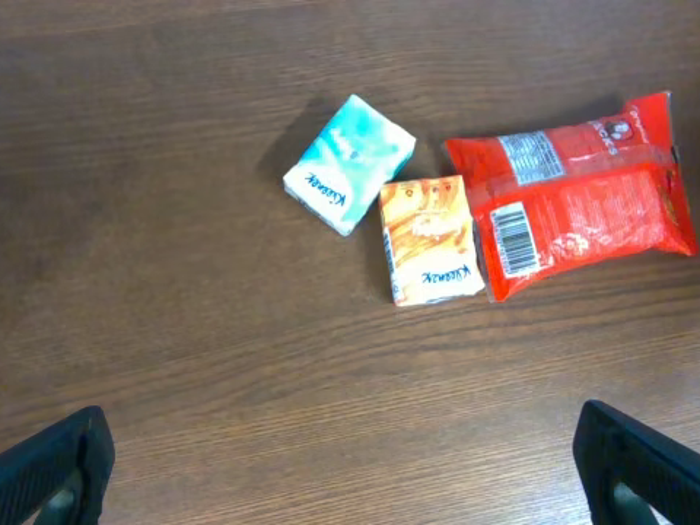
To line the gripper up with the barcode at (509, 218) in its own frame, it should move 10 centimetres to the right and 3 centimetres down.
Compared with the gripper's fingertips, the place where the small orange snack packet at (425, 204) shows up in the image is higher.
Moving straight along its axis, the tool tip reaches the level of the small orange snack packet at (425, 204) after 21 centimetres.
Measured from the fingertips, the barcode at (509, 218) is 23 centimetres away.
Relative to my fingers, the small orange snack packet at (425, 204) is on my right.
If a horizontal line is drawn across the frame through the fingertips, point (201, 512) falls below it.
